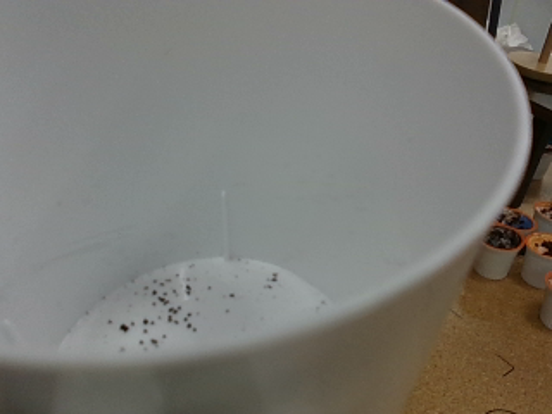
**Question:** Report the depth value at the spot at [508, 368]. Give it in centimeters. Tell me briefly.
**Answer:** Roughly 44.4 cm from the viewpoint.

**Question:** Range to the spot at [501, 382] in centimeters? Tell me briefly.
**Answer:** About 43.0 cm.

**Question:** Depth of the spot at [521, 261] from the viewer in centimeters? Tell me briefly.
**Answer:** Roughly 57.5 cm.

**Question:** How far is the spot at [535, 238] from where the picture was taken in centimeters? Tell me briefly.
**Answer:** 54.9 cm, roughly.

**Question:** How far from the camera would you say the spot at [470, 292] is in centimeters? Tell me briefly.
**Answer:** Roughly 52.8 cm from the viewpoint.

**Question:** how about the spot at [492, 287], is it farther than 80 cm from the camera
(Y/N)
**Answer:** N

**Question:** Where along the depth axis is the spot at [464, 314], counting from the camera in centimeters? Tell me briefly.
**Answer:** Roughly 49.8 cm.

